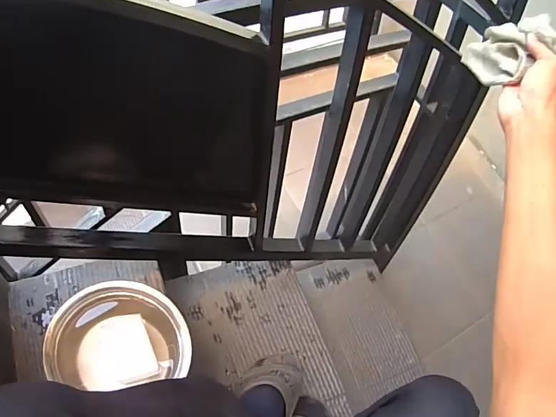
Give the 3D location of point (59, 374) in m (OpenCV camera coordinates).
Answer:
(-0.332, 0.263, 0.585)

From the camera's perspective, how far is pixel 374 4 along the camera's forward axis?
1.559 ft

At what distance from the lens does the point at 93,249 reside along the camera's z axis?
0.75 metres

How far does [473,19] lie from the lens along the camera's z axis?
665 millimetres

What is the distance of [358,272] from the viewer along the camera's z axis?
1214mm

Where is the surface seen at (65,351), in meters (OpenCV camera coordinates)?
(-0.334, 0.234, 0.615)

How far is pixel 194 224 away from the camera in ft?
4.50

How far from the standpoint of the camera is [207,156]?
1.992 feet

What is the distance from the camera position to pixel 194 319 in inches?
36.02

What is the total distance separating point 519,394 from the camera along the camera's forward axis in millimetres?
297

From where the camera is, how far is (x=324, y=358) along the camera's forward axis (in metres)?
0.89

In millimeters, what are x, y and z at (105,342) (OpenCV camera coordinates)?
(-278, 222, 654)
